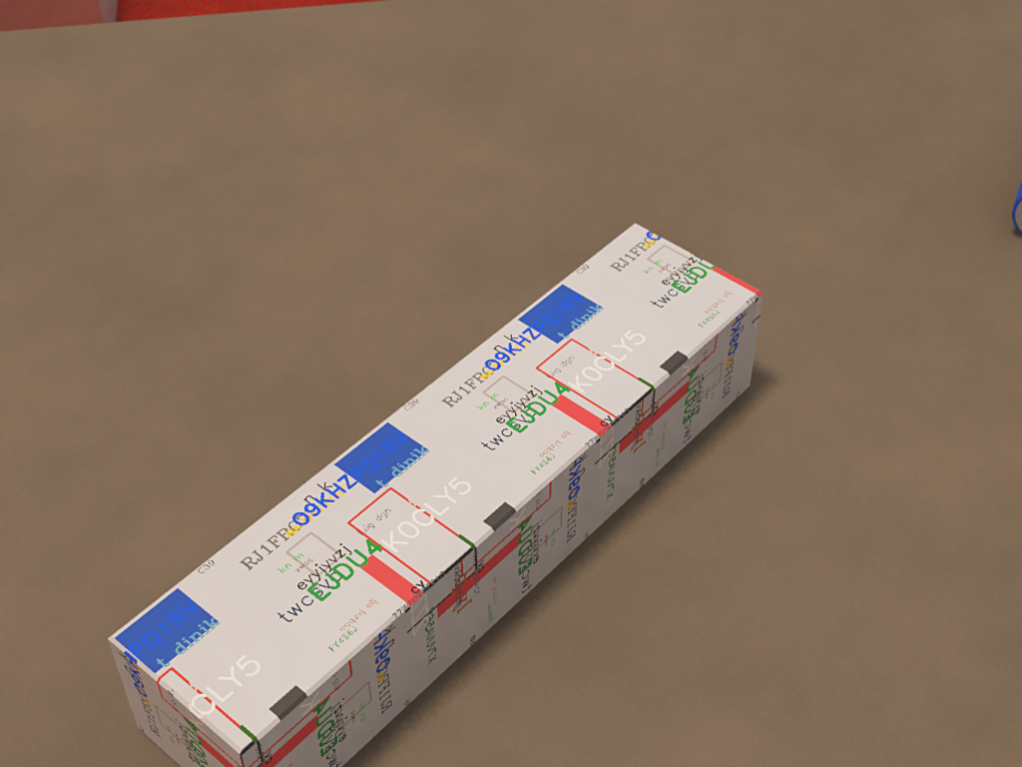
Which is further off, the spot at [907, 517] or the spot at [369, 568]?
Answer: spot at [907, 517]
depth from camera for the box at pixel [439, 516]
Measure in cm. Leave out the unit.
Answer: 36.1
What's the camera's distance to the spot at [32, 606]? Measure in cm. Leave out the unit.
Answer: 39.0
